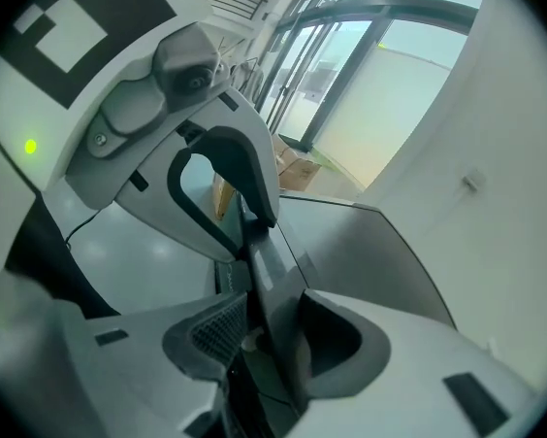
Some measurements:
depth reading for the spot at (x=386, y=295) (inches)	5.3
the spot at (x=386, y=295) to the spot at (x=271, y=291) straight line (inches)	5.6
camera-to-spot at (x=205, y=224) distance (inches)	3.6
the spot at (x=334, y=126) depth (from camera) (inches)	46.9
